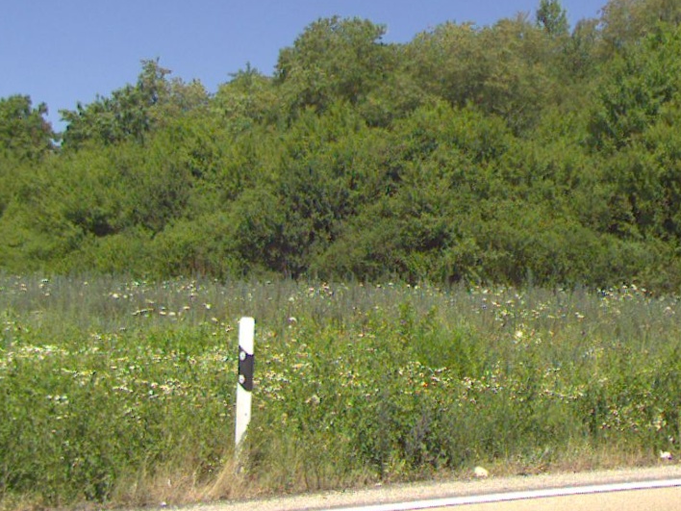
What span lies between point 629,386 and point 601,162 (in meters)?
36.6

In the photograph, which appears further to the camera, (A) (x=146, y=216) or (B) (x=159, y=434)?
(A) (x=146, y=216)

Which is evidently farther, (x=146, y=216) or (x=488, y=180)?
(x=146, y=216)

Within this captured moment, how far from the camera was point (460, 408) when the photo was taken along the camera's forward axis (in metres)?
7.78

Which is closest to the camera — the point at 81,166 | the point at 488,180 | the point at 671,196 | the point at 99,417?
the point at 99,417

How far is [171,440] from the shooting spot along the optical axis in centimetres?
630

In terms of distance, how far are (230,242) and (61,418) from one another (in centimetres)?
4178

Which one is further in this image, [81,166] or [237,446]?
[81,166]

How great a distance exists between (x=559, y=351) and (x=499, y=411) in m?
3.66

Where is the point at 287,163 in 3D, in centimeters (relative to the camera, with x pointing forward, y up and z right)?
(5147, 479, -294)

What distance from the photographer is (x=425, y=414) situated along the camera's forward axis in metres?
7.18

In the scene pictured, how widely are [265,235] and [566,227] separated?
14.4 m

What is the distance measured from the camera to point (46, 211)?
53.9 meters

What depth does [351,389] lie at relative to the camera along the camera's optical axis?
7.48 meters

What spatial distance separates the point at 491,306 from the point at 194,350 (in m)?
12.3

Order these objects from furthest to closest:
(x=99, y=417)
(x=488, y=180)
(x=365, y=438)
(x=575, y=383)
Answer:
(x=488, y=180)
(x=575, y=383)
(x=365, y=438)
(x=99, y=417)

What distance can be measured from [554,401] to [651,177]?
114 ft

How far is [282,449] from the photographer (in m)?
6.51

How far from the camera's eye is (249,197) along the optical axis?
48.0m

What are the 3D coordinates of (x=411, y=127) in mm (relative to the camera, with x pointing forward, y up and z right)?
(48524, 6254, 3597)

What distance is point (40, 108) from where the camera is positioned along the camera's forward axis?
250ft

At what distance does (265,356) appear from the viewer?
8.97 m

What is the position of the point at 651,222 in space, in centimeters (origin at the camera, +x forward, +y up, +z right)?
(4143, 137, 1350)
